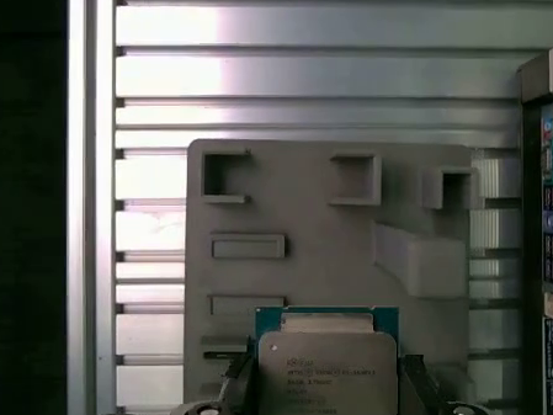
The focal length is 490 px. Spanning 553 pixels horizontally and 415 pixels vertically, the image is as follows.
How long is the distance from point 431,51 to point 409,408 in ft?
1.014

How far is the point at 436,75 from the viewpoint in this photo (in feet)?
1.224

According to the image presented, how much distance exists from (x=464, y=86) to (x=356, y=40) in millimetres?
93

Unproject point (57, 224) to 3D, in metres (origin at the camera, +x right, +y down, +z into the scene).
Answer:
(-0.531, 0.041, 1.204)

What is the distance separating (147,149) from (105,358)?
164 mm

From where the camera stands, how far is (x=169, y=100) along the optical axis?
37.9 centimetres

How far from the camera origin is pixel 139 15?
375 millimetres

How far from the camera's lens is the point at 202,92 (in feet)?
1.234

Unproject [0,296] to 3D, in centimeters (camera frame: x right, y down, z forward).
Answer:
(-67.0, 21.5, 121.7)

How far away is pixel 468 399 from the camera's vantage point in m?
0.345

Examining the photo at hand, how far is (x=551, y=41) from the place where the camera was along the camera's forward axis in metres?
0.370

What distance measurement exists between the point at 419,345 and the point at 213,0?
311 millimetres

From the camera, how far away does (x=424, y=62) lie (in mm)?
373

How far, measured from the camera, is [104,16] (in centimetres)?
37.5

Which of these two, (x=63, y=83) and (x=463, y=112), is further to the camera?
(x=63, y=83)

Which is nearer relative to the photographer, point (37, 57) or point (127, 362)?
point (127, 362)

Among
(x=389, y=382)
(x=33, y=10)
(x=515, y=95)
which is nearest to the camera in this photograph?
(x=389, y=382)

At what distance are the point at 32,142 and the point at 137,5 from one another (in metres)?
0.952

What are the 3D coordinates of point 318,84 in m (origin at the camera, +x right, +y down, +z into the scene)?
(0.033, -0.096, 0.375)

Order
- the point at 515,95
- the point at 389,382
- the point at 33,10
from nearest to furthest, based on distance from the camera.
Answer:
the point at 389,382 < the point at 515,95 < the point at 33,10

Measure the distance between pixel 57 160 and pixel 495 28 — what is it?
1.086 metres

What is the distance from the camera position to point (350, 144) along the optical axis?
0.372 metres

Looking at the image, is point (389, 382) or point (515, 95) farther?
point (515, 95)
